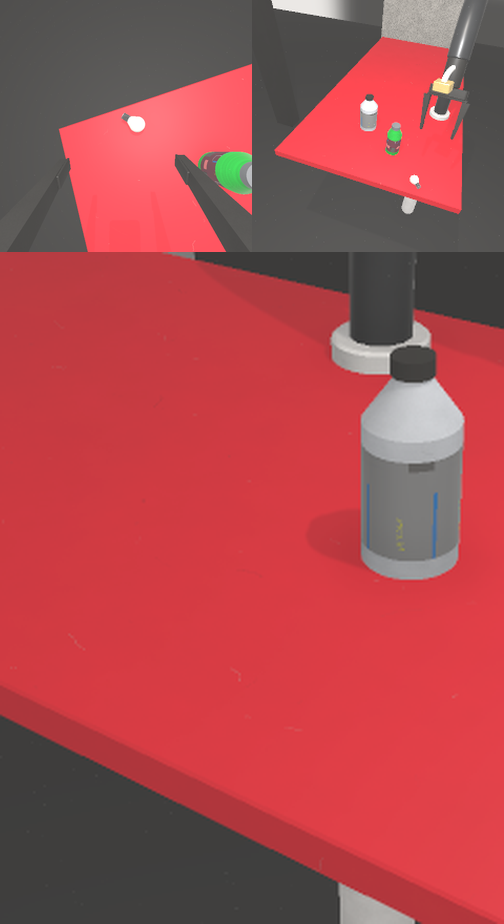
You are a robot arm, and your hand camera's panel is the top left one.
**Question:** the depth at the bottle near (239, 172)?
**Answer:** 0.19m.

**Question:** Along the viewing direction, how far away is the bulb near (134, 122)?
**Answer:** 0.30m.

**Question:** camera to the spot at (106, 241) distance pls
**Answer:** 0.30m.

